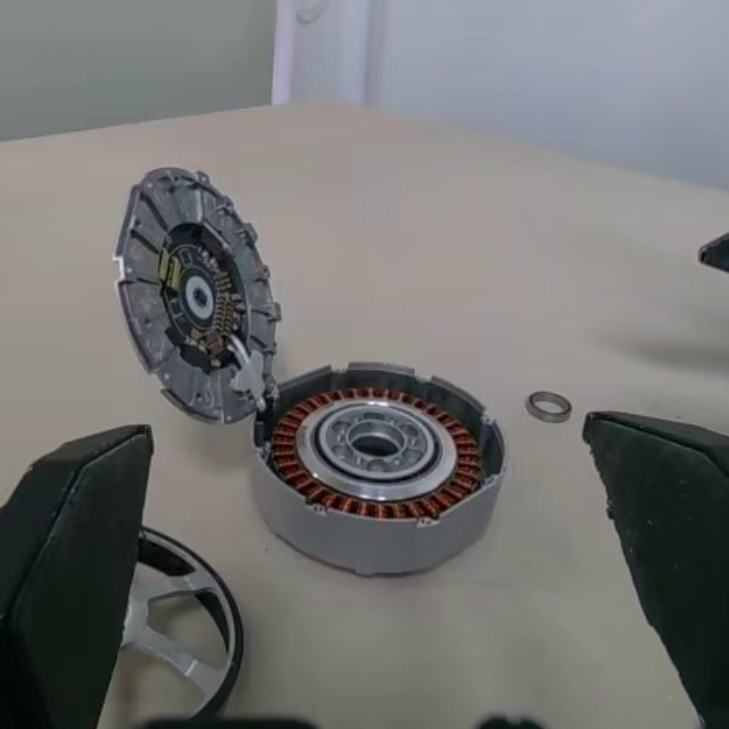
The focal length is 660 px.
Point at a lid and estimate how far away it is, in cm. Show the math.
Position in the image: (203, 313)
Edges: (158, 170), (235, 421)
Apparent size = √((235 − 158)² + (421 − 170)²) = 263 px
Actual size ≈ 8.0 cm
Depth = focal length × actual size / apparent size = 660 × 8.0 / 263 = 20.1 cm
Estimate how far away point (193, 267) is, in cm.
21.1
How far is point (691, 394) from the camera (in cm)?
29.8
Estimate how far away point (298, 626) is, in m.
0.188
